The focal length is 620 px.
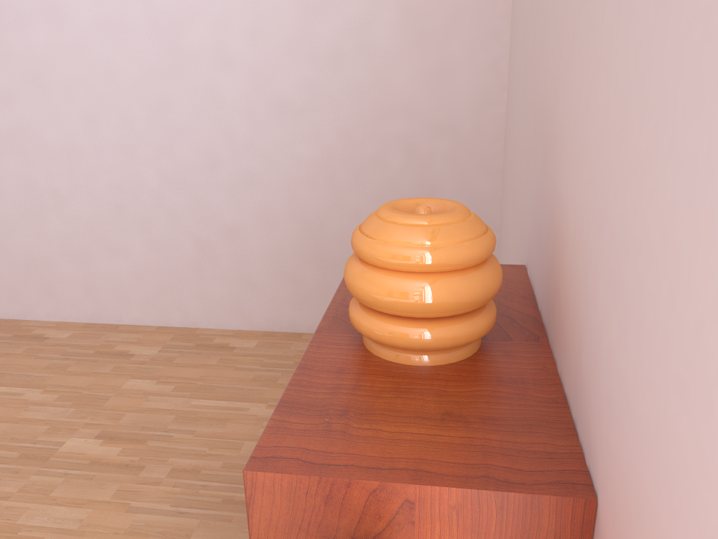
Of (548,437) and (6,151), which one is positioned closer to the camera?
(548,437)

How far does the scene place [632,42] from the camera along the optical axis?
2.00 ft

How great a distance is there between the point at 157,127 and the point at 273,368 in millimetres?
1027

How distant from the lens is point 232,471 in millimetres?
1735

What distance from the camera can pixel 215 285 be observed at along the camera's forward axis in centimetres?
258

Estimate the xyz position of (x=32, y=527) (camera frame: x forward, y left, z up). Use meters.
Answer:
(1.54, 0.81, -0.64)

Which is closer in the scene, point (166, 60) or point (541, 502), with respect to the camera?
point (541, 502)

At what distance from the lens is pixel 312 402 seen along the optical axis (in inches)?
35.2

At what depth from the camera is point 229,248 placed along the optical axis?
2517 millimetres

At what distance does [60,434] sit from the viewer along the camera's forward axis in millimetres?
1921

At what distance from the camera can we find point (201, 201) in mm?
2470

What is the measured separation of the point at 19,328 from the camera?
270cm

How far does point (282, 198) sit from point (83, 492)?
123 cm

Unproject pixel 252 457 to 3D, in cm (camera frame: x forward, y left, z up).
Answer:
(77, 13, -23)

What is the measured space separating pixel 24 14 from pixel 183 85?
0.66m

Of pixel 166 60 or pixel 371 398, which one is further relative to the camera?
pixel 166 60

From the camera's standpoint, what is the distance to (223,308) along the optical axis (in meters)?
2.61

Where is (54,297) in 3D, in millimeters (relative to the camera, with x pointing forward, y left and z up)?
(2723, 1334, -124)

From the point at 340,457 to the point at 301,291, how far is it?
1782 mm

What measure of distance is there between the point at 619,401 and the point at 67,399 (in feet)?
6.50

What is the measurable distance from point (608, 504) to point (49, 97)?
2.48 m

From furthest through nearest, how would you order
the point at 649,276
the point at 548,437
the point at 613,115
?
the point at 548,437
the point at 613,115
the point at 649,276

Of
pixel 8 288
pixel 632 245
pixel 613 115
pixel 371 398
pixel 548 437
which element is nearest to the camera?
pixel 632 245
